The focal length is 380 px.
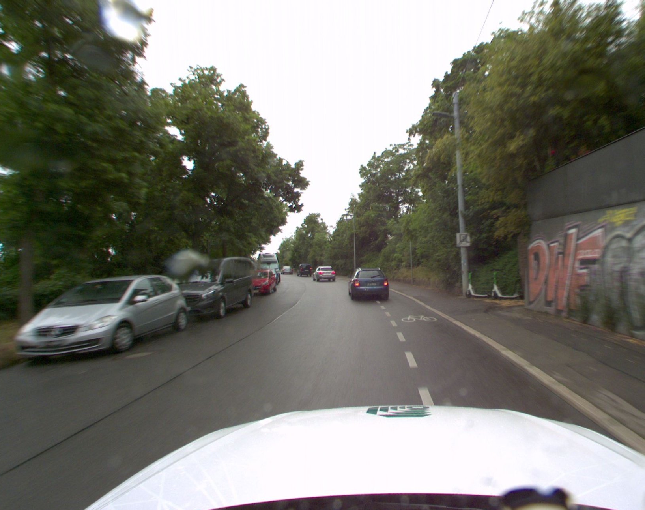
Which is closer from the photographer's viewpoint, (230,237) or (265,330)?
(265,330)

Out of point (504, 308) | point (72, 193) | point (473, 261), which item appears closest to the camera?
point (504, 308)

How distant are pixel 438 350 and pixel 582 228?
446 centimetres

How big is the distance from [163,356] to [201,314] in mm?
5726

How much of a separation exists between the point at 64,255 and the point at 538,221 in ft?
43.4

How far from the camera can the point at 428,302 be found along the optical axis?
1438 centimetres

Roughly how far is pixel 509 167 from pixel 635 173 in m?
5.12

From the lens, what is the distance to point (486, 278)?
1441 centimetres

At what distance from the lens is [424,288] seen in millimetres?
20888

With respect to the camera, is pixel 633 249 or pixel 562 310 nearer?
pixel 633 249

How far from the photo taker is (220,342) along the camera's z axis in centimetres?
871

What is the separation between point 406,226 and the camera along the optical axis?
28.8 m

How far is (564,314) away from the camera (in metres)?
7.91

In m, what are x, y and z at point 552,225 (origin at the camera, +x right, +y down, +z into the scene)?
(5.92, -0.75, 8.92)

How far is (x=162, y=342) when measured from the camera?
31.3 ft

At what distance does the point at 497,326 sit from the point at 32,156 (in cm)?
1200

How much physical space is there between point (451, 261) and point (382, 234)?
23.7m

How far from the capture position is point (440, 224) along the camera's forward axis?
56.4ft

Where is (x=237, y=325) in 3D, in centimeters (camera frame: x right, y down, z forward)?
(-228, 196, 1144)

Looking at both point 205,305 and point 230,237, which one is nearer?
point 205,305

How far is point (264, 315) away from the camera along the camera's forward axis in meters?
13.4

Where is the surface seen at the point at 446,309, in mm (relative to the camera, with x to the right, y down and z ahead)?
(4066, 1747, 11892)

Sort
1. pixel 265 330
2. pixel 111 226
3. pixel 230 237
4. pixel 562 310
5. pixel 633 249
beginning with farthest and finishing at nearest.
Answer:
pixel 230 237
pixel 111 226
pixel 265 330
pixel 562 310
pixel 633 249
